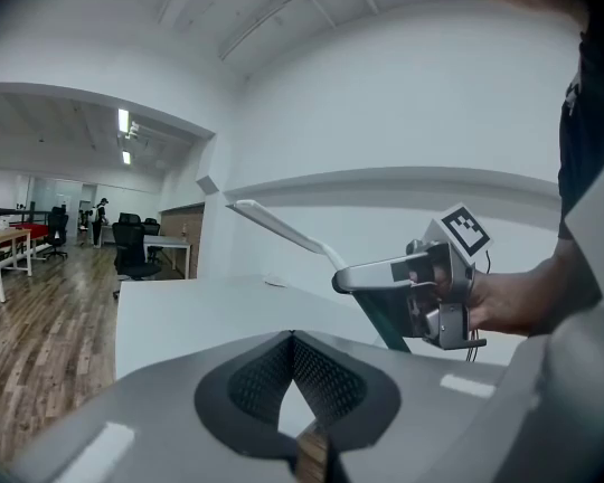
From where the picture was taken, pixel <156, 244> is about 205.7 cm away.
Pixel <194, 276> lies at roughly 248.5 cm from the camera.
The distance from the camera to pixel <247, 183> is 136.0 cm.
